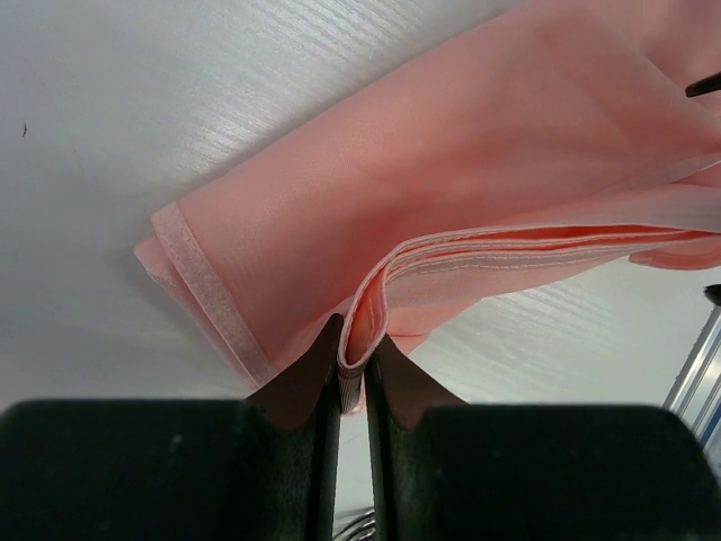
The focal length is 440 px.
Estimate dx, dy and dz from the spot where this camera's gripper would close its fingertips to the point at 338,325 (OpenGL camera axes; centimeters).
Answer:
(-0.4, 0.2, 1.3)

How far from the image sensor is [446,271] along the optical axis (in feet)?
0.511

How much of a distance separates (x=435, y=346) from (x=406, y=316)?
34 mm

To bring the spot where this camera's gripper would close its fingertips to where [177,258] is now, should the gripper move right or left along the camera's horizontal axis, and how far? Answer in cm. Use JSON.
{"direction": "left", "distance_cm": 5.1}

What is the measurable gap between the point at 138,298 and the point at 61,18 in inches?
2.98

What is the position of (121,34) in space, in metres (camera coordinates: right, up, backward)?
(-0.063, 0.063, -0.115)

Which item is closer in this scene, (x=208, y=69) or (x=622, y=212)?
(x=208, y=69)

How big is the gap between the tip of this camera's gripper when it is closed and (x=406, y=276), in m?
0.025

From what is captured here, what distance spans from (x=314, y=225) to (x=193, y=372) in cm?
6.4

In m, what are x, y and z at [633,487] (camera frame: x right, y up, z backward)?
(0.019, -0.015, -0.030)

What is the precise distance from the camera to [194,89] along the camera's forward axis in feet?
0.412

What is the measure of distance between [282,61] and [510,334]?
15.2cm

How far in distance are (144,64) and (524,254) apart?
0.137 m

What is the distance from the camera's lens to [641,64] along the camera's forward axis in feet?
0.548

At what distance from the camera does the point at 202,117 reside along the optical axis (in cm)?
12.9

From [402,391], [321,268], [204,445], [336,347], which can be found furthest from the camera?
[321,268]

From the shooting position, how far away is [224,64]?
0.127 m

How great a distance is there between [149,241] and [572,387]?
0.222 meters

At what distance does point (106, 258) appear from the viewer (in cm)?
12.8

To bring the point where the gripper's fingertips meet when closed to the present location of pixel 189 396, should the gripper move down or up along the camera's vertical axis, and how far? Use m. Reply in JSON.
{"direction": "down", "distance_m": 0.024}

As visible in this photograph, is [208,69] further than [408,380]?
Yes

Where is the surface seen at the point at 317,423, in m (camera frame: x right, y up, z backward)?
(-0.007, -0.022, -0.065)

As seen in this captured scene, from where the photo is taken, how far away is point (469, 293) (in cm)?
16.9

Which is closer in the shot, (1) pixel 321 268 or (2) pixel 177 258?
(2) pixel 177 258

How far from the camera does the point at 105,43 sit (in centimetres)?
11.4

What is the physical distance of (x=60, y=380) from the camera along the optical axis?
0.131 meters

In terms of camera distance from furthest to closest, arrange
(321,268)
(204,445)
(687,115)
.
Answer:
(687,115) → (321,268) → (204,445)
